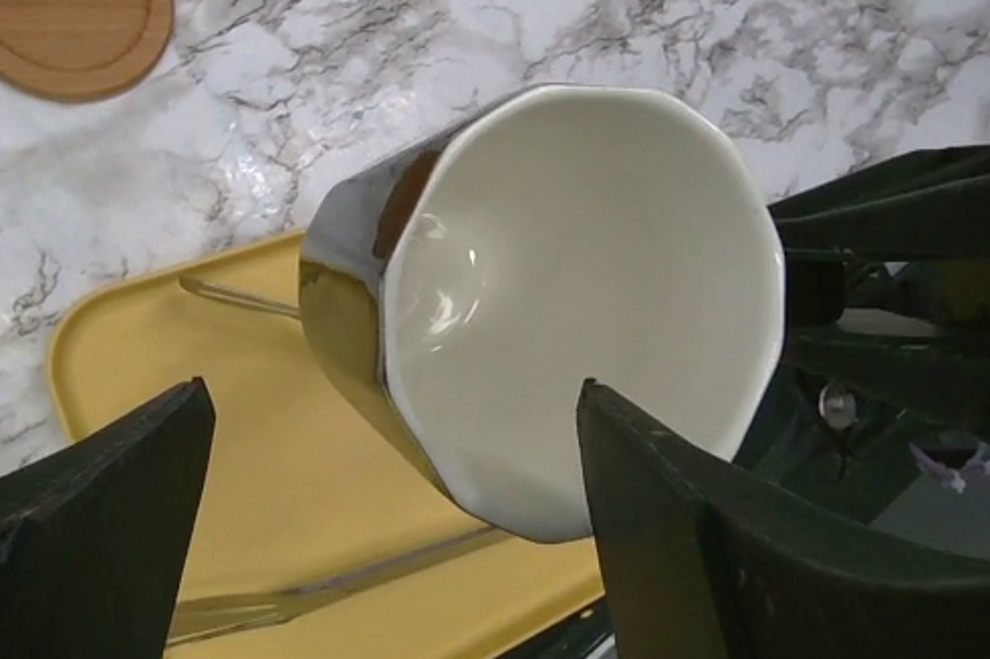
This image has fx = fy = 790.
Prompt: Is 5 cm more than the distance from the fingertips to the mug located at <575, 234>?
Response: no

